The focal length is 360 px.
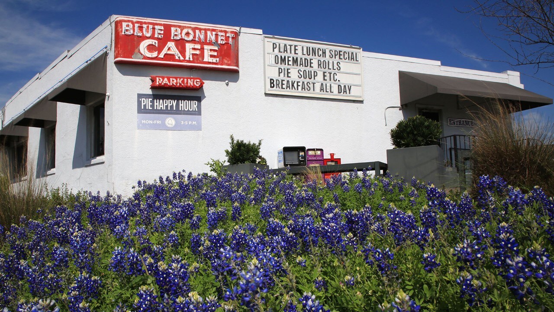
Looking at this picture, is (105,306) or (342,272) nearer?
(342,272)

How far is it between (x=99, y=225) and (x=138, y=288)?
2049mm

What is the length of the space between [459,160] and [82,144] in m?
11.9

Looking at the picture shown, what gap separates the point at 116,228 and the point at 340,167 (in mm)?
7343

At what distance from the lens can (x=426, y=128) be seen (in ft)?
29.5

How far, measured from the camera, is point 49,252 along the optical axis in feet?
11.6

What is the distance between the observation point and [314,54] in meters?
13.2

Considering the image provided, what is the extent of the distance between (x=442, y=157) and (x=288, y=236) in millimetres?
6987

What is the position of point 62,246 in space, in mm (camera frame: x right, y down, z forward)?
(-2156, 907, 3590)

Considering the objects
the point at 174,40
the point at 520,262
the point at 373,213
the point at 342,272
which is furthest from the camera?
the point at 174,40

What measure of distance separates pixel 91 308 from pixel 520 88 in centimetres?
1888

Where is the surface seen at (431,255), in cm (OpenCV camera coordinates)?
(84, 54, 195)

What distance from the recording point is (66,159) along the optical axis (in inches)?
533

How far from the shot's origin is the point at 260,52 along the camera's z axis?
12.6 m

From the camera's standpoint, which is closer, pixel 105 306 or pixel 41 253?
pixel 105 306

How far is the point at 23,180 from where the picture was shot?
23.2 ft

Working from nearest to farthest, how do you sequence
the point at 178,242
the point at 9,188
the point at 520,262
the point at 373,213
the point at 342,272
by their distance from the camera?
the point at 520,262 → the point at 342,272 → the point at 178,242 → the point at 373,213 → the point at 9,188

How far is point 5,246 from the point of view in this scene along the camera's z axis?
4.57 metres

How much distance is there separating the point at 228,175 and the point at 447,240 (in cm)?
565

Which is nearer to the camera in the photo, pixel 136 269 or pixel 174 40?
pixel 136 269

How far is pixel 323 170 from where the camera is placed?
1016cm

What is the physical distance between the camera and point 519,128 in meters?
5.54

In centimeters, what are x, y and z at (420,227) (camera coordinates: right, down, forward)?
(107, 53, 267)
